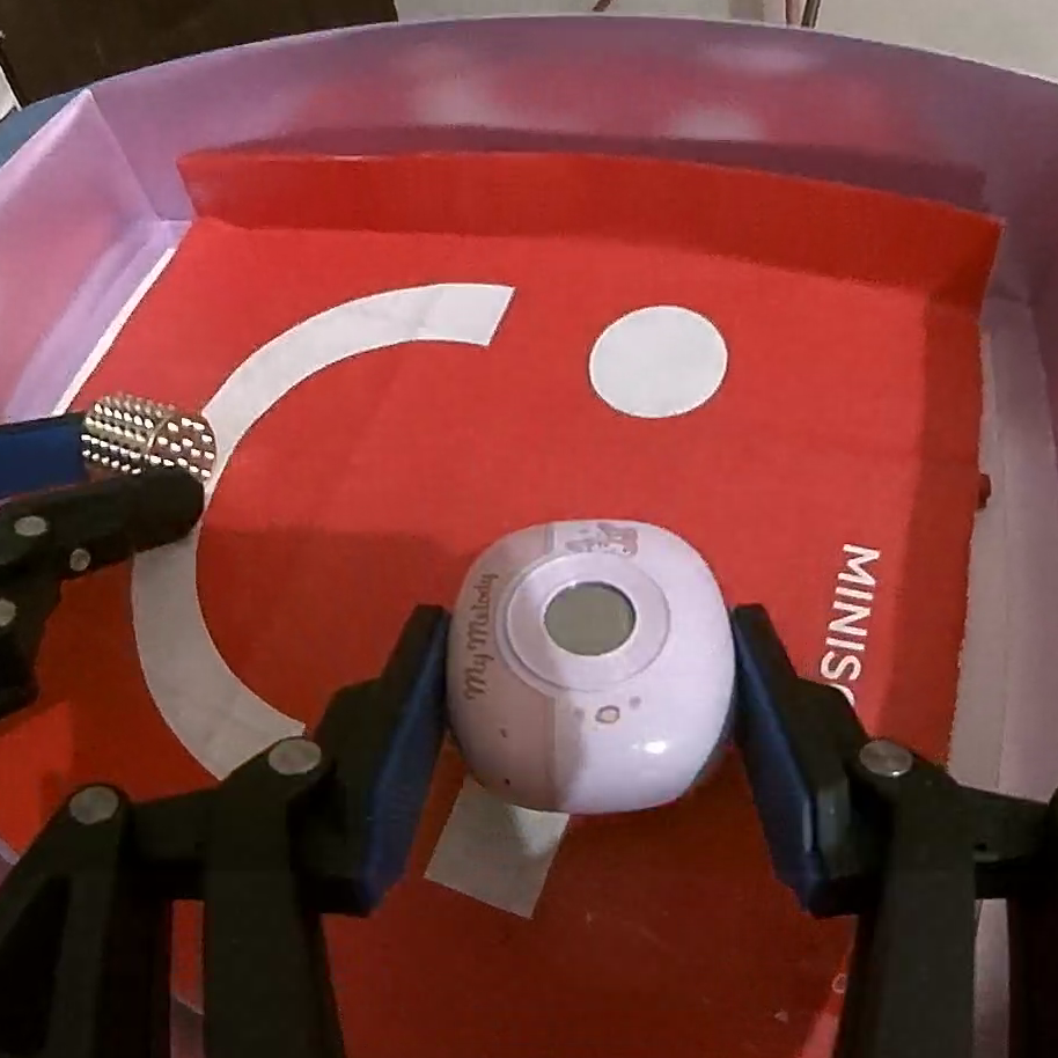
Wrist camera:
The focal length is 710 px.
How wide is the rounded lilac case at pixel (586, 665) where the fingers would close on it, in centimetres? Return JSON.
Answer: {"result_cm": 4.3}
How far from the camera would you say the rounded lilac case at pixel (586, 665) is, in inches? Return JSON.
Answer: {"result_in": 3.8}
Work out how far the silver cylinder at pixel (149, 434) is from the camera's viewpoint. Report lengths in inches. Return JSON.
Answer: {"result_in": 5.8}
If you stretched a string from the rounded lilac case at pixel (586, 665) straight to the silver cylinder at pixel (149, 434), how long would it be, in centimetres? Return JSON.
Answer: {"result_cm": 12.1}
